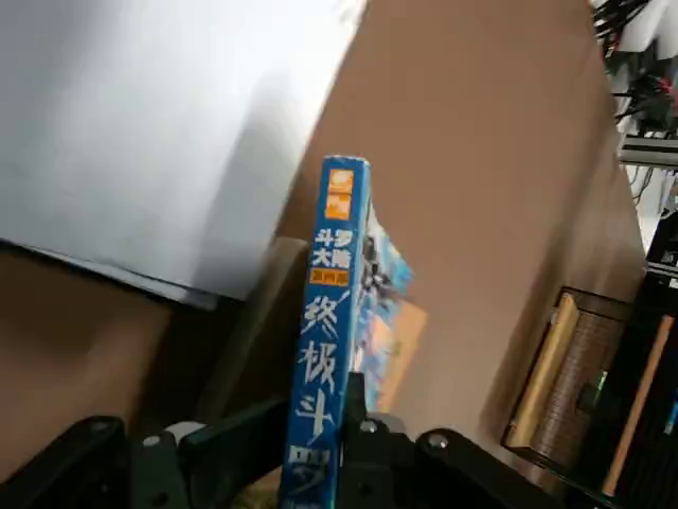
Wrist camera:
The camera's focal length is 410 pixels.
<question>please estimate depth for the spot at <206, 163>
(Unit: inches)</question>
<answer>That's 7.3 in.</answer>
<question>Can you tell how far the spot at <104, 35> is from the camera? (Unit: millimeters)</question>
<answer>Depth: 145 mm.</answer>
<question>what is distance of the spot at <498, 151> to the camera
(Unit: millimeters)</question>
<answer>Looks like 401 mm.</answer>
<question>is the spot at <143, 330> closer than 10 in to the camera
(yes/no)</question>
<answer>Yes.</answer>
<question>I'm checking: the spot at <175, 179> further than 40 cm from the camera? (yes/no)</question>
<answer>No.</answer>
